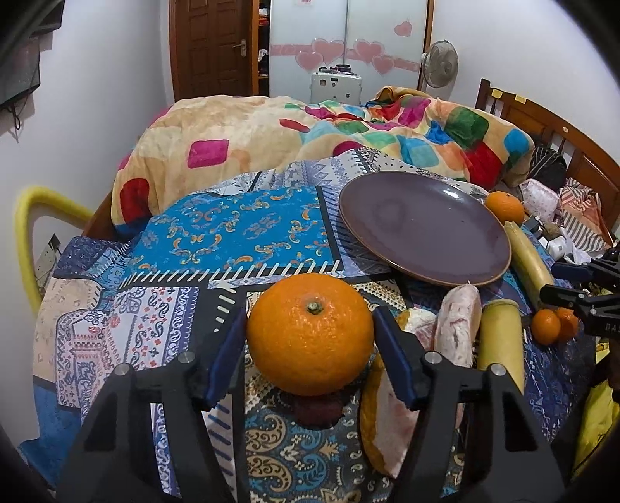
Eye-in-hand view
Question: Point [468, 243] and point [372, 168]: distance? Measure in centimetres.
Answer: approximately 23.5 centimetres

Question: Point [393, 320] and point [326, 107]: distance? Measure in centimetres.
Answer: approximately 104.0 centimetres

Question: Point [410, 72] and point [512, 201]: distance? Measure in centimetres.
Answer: approximately 216.9 centimetres

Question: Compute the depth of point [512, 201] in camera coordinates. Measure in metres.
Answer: approximately 0.223 metres

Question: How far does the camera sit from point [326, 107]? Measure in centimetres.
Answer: approximately 90.8 centimetres

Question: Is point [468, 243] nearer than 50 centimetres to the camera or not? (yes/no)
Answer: yes

